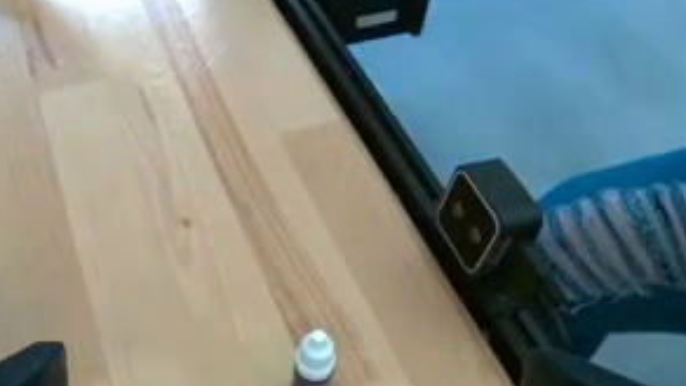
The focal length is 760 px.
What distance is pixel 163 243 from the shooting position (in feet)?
1.380

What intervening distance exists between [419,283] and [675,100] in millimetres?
1641

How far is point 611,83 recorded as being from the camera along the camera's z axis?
190.5 centimetres

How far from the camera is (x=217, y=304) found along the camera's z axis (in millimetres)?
398

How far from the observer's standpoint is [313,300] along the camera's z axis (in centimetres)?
40.9

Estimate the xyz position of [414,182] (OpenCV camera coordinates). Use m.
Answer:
(0.041, -0.006, 0.470)

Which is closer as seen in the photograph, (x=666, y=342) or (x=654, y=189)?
(x=654, y=189)

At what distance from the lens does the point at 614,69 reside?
194.2cm

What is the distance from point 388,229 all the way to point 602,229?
1.531 feet

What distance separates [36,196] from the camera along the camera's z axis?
0.432 meters

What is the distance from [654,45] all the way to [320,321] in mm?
1843

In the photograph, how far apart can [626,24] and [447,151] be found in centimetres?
70.9

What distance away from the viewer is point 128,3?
573 millimetres

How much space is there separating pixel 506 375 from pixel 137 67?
0.316 metres

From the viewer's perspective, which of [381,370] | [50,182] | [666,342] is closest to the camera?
[381,370]

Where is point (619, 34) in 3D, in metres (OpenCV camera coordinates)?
(0.671, -0.389, 2.044)

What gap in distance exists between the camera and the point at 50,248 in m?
0.408

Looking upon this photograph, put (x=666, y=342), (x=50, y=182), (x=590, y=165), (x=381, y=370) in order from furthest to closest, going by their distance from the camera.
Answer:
(x=590, y=165) → (x=666, y=342) → (x=50, y=182) → (x=381, y=370)

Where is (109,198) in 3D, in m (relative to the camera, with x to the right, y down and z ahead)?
(-0.139, 0.003, 0.438)

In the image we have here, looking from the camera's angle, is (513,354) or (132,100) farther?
(132,100)

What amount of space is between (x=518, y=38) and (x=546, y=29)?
92mm

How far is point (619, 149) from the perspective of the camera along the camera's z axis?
1.750m

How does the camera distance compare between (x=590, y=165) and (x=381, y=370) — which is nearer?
(x=381, y=370)
